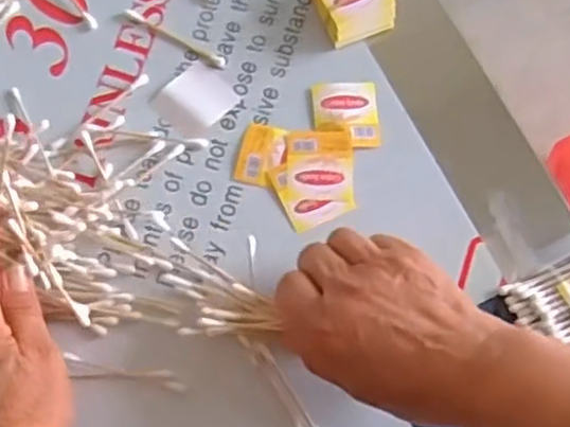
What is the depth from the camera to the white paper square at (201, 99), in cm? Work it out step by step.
Opposite edges: (167, 121), (222, 72)
Real size across the line of sight ≈ 4.5 cm
Size in pixels = √((222 − 167)² + (121 − 72)²) = 74 px
Focal length ≈ 750 px
Distance from the camera = focal length × real size ÷ size in pixels = 750 × 4.5 ÷ 74 = 45.6 cm
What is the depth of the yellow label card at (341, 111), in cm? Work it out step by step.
Opposite edges: (311, 115), (379, 115)
Real size across the line of sight ≈ 4.1 cm
Size in pixels = 379 − 311 = 68 px
Distance from the camera = focal length × real size ÷ size in pixels = 750 × 4.1 ÷ 68 = 45.2 cm
